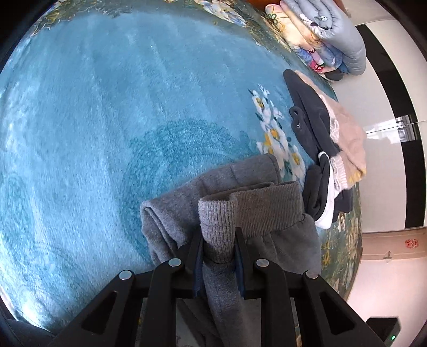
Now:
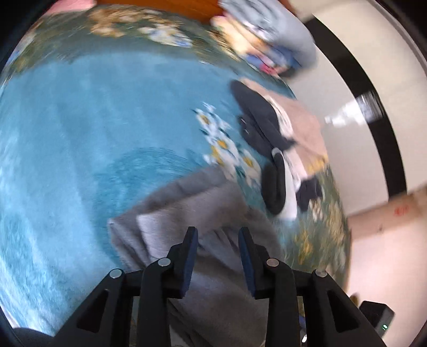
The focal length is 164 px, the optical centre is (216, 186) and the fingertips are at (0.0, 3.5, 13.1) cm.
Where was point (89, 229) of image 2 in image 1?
[113, 209]
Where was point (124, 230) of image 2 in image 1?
[167, 218]
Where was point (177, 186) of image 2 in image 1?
[231, 172]
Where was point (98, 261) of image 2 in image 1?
[118, 249]
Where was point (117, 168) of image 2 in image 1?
[159, 137]
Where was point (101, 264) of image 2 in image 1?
[122, 254]
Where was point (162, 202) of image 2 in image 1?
[214, 189]
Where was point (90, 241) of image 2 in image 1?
[111, 224]
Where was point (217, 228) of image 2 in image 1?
[266, 231]
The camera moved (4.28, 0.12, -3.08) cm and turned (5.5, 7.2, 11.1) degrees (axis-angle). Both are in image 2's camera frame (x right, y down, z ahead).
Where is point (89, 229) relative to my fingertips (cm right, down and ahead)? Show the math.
In image 1: (113, 209)
Lens distortion: too large to triangulate
Estimated depth ≈ 13.8 cm
Right of the camera ≈ -14.1 cm
Down from the camera ≈ 4.9 cm
Offset = (right, down, depth) − fingertips = (-14.1, 4.9, 13.8) − (0.0, 3.5, 13.1) = (-14.1, 1.4, 0.7) cm
Between the fingers? no
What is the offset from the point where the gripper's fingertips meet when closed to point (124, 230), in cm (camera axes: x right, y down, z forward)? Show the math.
In image 1: (167, 218)
Lens distortion: too large to triangulate
Estimated depth ≈ 14.4 cm
Right of the camera ≈ -9.3 cm
Down from the camera ≈ 4.5 cm
Offset = (right, down, depth) − fingertips = (-9.3, 4.5, 14.4) − (0.0, 3.5, 13.1) = (-9.3, 1.0, 1.3) cm
Between the fingers? no
